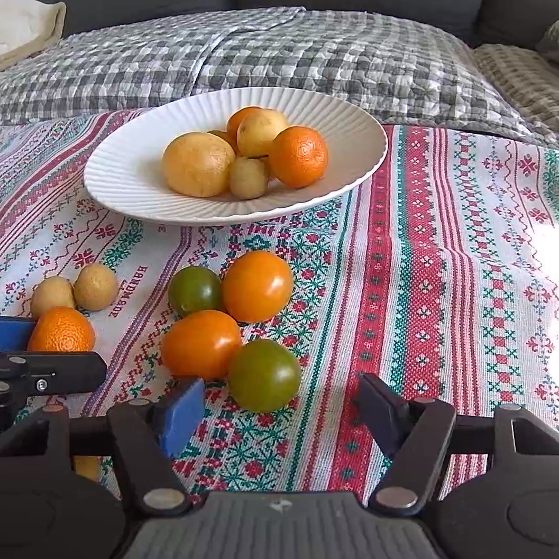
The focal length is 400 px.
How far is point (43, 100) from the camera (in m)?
0.431
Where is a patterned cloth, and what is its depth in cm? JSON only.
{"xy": [454, 277], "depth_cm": 19.4}
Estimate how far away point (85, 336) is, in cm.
16.6
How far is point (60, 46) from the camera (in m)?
0.735
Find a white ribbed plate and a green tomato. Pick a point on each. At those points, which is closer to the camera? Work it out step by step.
White ribbed plate: at (122, 177), depth ≈ 24.9 cm
Green tomato: at (263, 377), depth ≈ 14.8 cm
Depths: 14.8 < 24.9
Answer: green tomato
